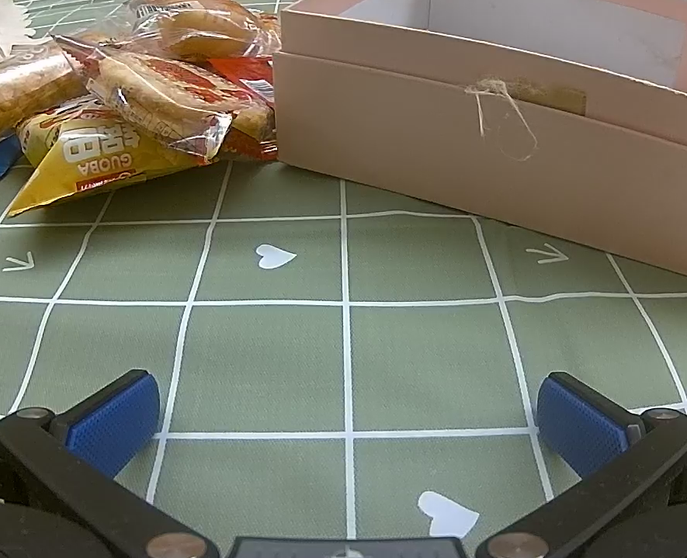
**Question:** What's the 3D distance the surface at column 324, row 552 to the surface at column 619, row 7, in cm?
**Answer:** Approximately 36.2 cm.

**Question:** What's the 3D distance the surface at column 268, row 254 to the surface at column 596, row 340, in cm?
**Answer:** Approximately 11.3 cm.

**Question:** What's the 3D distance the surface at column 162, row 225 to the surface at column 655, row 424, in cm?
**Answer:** Approximately 18.3 cm.

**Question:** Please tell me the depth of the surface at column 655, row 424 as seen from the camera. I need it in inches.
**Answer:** Roughly 3.3 in.

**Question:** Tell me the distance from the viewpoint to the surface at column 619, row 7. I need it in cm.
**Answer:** Somewhere near 30.4 cm.

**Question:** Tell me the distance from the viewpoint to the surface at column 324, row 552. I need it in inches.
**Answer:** I'd say 2.3 in.

